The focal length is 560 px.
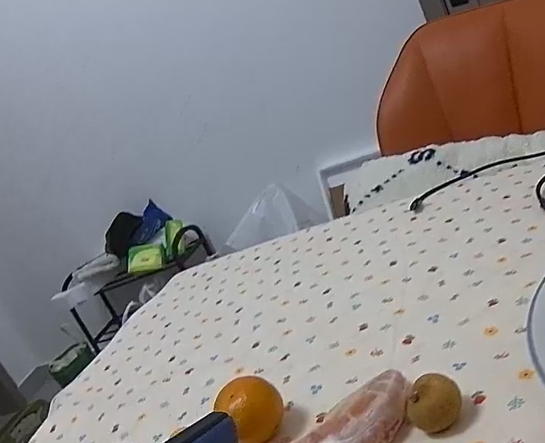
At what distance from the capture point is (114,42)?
1.920 m

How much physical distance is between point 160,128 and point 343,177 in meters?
0.696

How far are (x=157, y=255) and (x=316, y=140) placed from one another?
672mm

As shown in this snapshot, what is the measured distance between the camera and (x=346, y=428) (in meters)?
0.239

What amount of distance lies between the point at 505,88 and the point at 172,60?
1296 millimetres

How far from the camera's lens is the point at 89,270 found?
6.789ft

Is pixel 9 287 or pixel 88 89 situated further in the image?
pixel 9 287

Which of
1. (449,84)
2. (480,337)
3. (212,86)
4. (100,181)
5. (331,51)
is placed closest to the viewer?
(480,337)

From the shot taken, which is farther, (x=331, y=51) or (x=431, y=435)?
(x=331, y=51)

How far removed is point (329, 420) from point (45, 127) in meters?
2.181

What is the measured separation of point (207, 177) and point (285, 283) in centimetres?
154.9

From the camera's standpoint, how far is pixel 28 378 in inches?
105.37

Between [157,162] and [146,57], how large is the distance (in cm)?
39.0

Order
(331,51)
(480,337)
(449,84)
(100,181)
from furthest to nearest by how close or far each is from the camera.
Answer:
(100,181), (331,51), (449,84), (480,337)

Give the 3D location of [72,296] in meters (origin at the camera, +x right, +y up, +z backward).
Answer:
(-0.797, -0.267, -2.083)

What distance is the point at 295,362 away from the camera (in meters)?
0.356

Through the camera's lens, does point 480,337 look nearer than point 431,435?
No

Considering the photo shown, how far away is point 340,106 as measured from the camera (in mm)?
1770

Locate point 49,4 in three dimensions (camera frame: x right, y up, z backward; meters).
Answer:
(-0.901, 0.840, -1.940)

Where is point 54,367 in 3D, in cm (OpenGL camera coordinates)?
(-93.1, -56.6, -214.1)

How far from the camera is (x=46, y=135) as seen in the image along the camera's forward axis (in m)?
2.157

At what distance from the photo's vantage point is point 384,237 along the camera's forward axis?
1.605 ft

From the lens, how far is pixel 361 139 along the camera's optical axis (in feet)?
5.866
